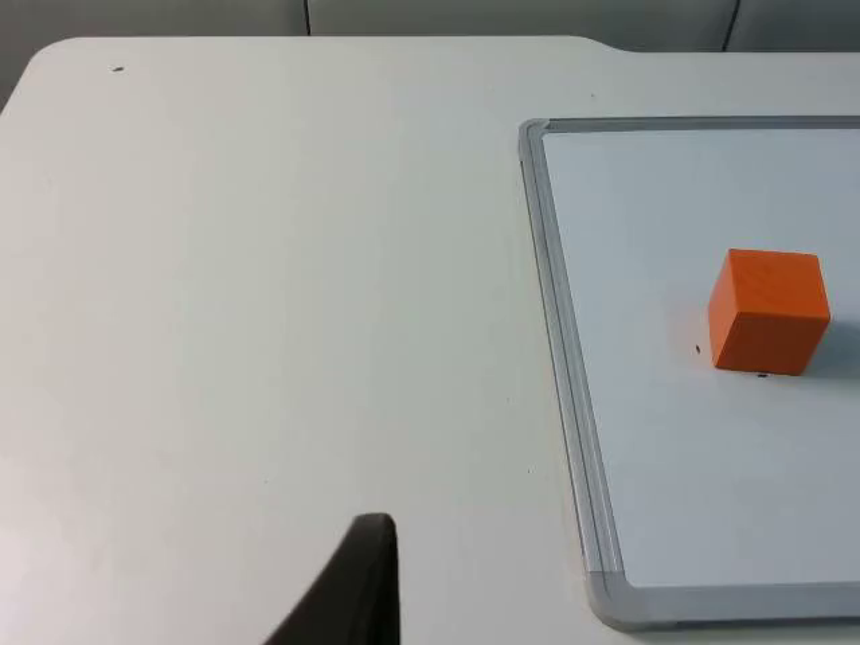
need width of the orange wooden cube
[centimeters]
It measures about 6.6 centimetres.

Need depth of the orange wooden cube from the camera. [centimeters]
Roughly 43.5 centimetres.

